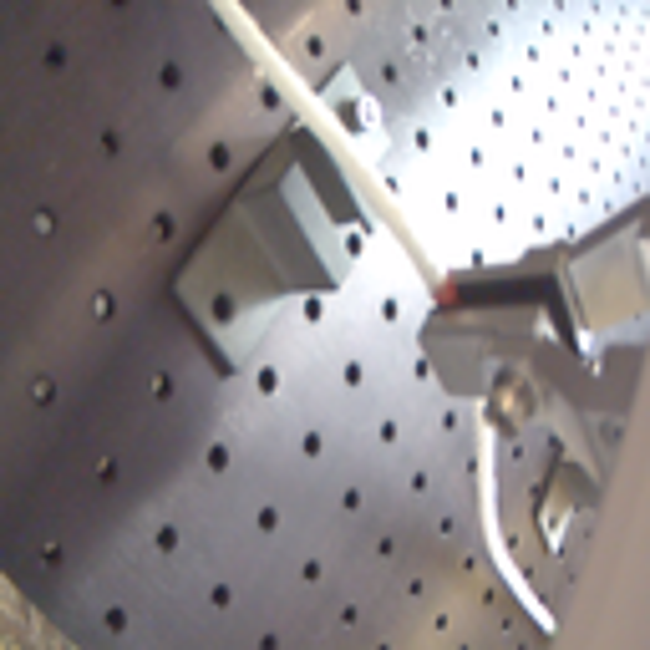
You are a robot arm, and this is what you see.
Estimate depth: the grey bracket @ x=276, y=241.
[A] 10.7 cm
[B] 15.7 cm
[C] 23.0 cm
B
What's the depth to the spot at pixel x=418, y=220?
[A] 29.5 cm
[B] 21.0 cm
B
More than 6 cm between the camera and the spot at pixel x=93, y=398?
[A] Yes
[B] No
A
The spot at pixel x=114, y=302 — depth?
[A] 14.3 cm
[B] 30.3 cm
A
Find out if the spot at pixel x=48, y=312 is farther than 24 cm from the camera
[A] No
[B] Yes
A
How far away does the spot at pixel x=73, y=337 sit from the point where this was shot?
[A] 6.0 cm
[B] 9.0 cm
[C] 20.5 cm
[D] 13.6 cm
D
